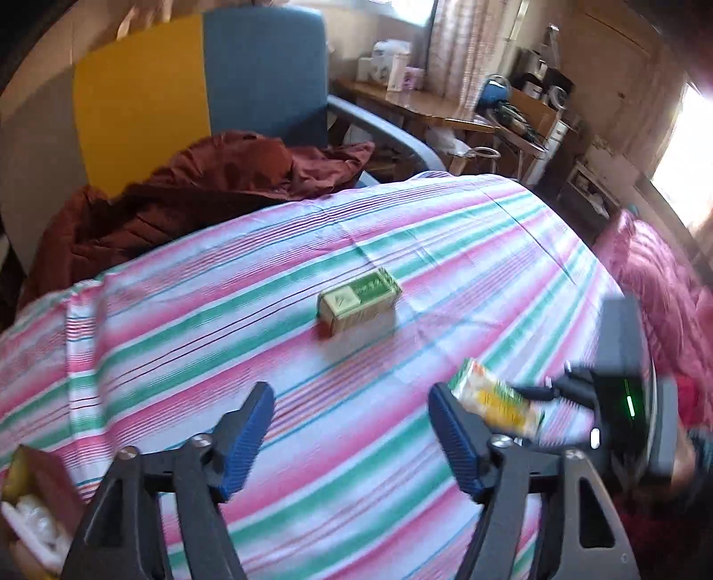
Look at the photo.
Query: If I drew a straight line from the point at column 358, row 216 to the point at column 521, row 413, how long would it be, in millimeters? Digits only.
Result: 290
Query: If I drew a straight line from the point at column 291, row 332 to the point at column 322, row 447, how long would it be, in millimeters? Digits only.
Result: 101
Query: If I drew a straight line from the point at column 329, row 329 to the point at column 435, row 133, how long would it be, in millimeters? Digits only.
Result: 963
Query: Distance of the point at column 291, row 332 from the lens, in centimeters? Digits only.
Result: 23.5
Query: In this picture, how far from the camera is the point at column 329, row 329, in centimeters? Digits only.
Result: 24.3
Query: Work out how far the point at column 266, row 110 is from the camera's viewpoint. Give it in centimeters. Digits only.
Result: 59.6
